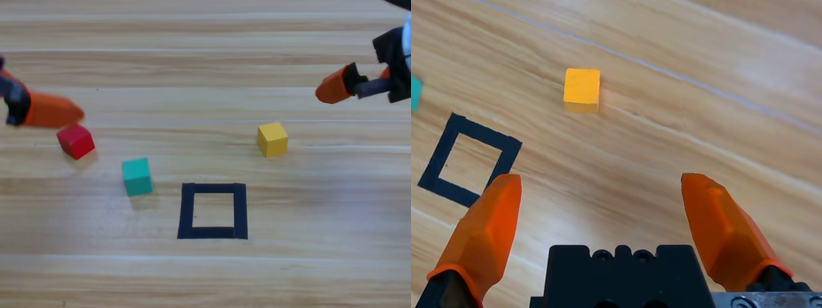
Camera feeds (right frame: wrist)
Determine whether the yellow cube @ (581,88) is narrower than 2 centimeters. No.
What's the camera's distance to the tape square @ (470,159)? 35.9 centimeters.
